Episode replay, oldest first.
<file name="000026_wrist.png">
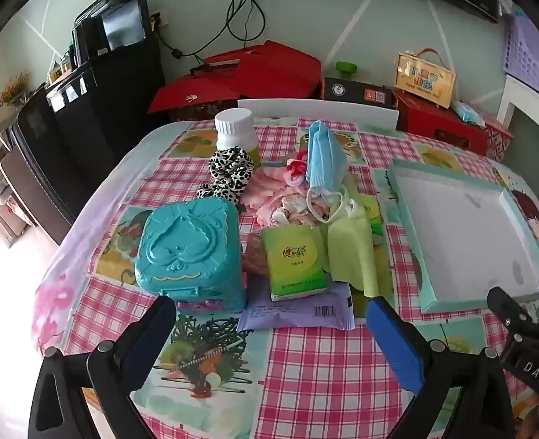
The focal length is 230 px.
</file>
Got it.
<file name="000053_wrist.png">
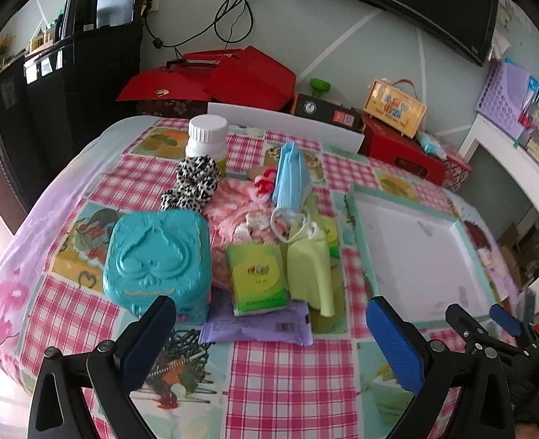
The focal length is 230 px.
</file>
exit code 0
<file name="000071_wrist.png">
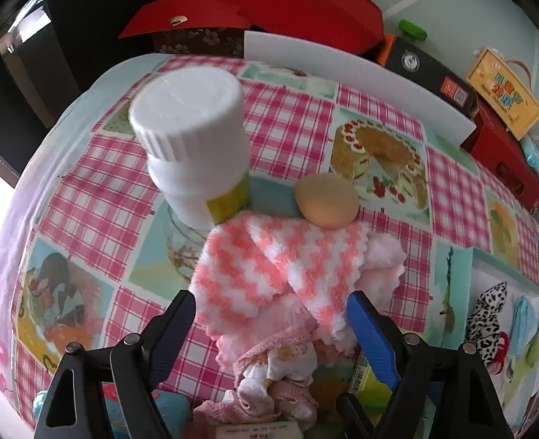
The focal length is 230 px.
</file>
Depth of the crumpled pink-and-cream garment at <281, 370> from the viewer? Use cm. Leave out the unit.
10.0
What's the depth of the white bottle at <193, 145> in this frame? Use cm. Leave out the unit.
8.0
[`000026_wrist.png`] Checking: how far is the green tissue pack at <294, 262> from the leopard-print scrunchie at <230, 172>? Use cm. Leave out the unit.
15.0
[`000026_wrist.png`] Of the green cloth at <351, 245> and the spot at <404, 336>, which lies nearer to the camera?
spot at <404, 336>
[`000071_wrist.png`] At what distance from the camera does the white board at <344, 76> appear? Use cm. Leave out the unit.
27.7
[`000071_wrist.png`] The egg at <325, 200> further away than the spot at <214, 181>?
Yes.
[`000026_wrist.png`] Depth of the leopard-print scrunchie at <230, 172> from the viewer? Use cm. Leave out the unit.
27.8
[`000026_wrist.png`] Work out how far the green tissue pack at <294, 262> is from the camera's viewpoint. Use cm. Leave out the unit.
18.7
